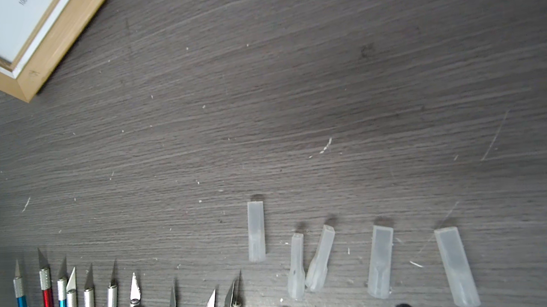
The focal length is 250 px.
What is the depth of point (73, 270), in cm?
27.6
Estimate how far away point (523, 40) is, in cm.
13.5
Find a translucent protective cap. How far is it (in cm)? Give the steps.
Location: (381, 253)
Opposite edges: (377, 297), (383, 226)
Size in pixels = √((383 − 377)² + (297 − 226)²) = 71 px
Actual size ≈ 4.3 cm
Depth = focal length × actual size / size in pixels = 250 × 4.3 / 71 = 15.1 cm
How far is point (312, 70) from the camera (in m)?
0.174
